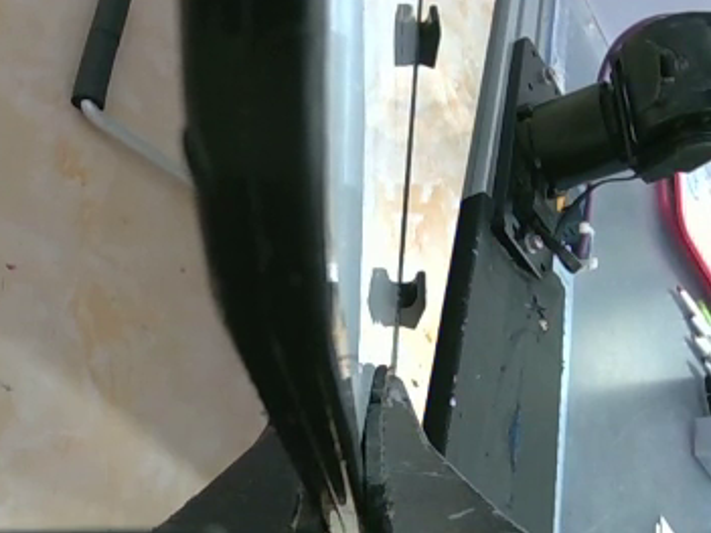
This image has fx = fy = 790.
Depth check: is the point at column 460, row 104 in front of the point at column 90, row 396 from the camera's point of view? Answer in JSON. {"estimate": false}
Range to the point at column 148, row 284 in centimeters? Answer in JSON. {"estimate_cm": 25.5}
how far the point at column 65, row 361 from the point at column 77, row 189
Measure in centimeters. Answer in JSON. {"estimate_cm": 5.4}
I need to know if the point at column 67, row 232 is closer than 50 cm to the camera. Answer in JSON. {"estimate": true}
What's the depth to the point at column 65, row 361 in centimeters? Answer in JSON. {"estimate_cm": 22.3}
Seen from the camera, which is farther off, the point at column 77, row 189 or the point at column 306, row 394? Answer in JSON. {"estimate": "point at column 77, row 189"}
